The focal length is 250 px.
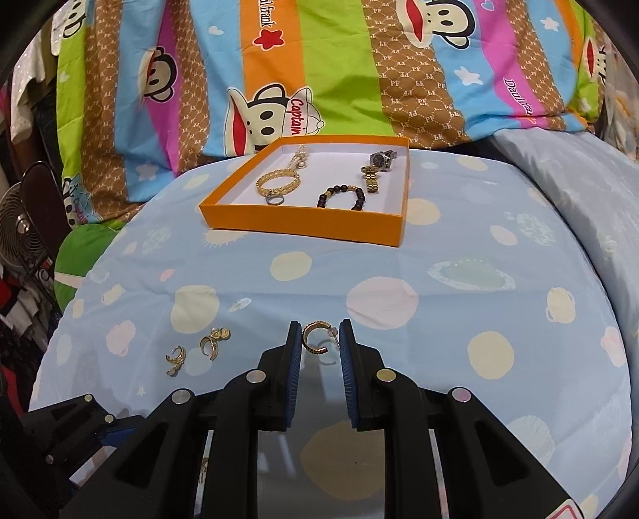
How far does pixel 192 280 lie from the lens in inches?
8.31

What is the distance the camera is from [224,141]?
46.4 cm

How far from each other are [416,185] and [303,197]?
0.132 metres

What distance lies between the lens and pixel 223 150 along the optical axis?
1.540ft

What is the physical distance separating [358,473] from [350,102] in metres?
0.543

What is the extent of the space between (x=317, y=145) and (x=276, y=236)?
8.14 inches

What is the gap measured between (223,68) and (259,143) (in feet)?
0.700

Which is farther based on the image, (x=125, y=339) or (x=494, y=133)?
(x=494, y=133)

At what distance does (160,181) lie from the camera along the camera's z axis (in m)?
0.535

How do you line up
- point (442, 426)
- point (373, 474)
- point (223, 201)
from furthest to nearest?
point (223, 201) > point (373, 474) > point (442, 426)

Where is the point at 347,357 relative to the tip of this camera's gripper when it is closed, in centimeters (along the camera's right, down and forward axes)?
(1.0, -0.1, -3.5)

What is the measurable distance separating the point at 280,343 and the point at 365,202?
0.553ft

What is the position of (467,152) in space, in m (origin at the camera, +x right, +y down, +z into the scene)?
(0.270, -0.215, 0.363)

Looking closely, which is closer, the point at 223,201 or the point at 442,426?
the point at 442,426

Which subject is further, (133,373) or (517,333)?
(133,373)

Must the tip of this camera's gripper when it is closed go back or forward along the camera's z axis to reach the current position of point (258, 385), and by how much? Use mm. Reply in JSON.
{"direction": "back", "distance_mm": 55}

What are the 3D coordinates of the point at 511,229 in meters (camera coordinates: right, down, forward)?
(0.190, -0.039, 0.191)

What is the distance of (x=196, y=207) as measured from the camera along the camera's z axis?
12.20 inches

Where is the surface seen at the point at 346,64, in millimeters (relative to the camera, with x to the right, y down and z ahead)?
(50, -407, 367)

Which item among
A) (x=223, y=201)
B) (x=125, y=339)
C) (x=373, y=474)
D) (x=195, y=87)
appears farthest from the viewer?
(x=195, y=87)

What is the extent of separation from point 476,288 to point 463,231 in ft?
0.212

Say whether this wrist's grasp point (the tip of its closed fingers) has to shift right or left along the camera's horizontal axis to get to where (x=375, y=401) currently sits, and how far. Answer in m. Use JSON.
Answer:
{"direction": "right", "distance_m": 0.017}

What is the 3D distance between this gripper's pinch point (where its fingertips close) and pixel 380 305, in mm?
54

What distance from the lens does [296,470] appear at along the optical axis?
3.91 inches

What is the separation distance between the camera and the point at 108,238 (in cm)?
43.0

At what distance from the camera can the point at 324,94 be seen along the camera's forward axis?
0.403 meters

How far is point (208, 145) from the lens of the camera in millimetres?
471
